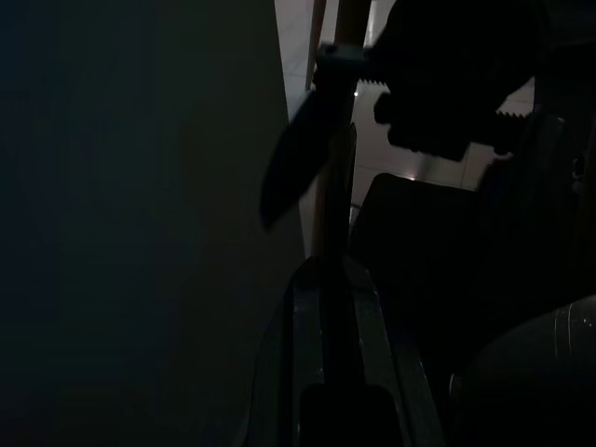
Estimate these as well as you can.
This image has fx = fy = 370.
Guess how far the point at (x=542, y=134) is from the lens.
That's 5.3 in.
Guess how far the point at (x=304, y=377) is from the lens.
That's 2.6 in.
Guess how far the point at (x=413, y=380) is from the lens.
That's 2.7 in.
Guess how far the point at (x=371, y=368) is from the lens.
That's 2.7 in.
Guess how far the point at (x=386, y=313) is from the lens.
That's 3.1 in.
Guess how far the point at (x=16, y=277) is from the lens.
That's 9.4 in.
